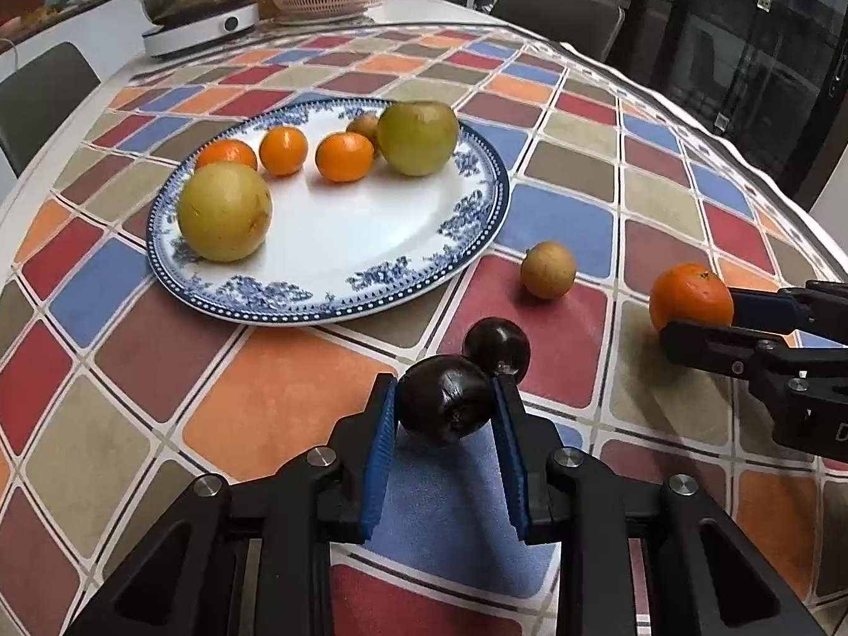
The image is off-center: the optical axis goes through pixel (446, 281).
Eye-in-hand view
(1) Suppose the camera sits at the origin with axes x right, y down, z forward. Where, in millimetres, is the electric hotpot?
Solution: -426, -496, 451
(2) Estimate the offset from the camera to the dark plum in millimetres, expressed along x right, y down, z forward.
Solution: 1, 33, 104
